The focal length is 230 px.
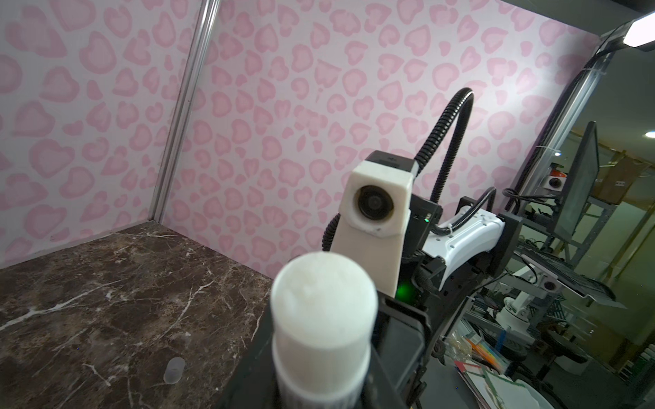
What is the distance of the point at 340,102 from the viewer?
0.707 metres

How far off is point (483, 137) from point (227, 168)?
79.2 cm

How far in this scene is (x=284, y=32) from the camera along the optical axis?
26.73 inches

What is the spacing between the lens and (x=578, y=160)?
21.74 inches

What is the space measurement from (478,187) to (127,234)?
1020mm

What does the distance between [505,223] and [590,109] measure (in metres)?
0.624

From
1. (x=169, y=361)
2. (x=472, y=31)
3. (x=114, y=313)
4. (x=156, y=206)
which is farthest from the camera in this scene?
(x=156, y=206)

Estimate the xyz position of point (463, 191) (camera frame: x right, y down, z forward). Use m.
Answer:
(0.413, -0.038, 0.729)

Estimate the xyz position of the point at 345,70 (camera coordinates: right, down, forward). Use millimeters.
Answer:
(50, -373, 692)

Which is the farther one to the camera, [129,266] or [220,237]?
[220,237]

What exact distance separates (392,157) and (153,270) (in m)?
0.640

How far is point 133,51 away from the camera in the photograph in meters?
0.515

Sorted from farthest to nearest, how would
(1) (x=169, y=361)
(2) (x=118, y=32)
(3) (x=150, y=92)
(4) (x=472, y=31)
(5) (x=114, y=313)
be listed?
(4) (x=472, y=31) → (3) (x=150, y=92) → (2) (x=118, y=32) → (5) (x=114, y=313) → (1) (x=169, y=361)

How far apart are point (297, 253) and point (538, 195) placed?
724 millimetres

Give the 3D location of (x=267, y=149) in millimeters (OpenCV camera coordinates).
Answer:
(-195, -166, 736)

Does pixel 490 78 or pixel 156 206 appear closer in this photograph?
pixel 490 78

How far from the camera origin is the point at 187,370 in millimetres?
67

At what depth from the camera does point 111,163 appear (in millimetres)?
560

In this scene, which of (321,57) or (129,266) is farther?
(321,57)

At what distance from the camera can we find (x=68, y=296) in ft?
1.326

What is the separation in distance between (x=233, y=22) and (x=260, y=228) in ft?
1.947

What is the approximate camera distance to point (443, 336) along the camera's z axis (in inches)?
20.66

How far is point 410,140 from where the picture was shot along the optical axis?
2.350 feet
